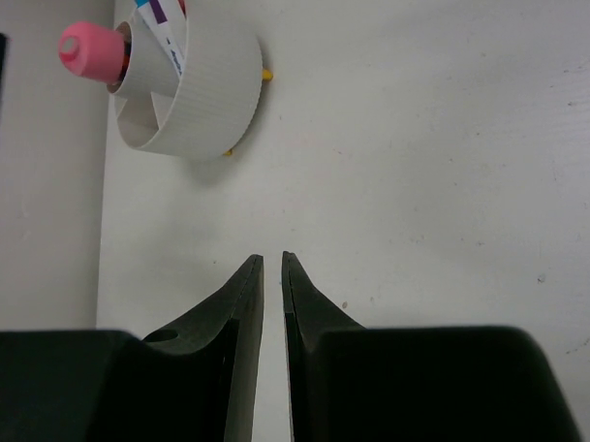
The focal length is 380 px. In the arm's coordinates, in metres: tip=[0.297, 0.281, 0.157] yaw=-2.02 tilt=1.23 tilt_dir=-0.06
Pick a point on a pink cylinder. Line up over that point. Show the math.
Pink cylinder: pixel (89, 47)
Going straight down, the gripper lands at: (432, 267)
Gap right in the image ≈ -0.185 m
Gap up in the image ≈ 0.174 m
Image right, in the arm's axes = (cos(yaw), sin(yaw)) = (cos(-2.02), sin(-2.02)) = (-0.434, -0.901)
Image up, in the arm's axes = (-sin(yaw), cos(yaw)) = (0.901, -0.434)
Move = gap right × image right + gap up × image up = -0.185 × (-0.434, -0.901) + 0.174 × (0.901, -0.434) = (0.237, 0.091) m
Goal = tip + move = (0.297, 0.281) + (0.237, 0.091) = (0.534, 0.372) m
Length of the move = √(0.237² + 0.091²) = 0.254 m
Lined up already (within 0.02 m)? 0.254 ≥ 0.02, so no
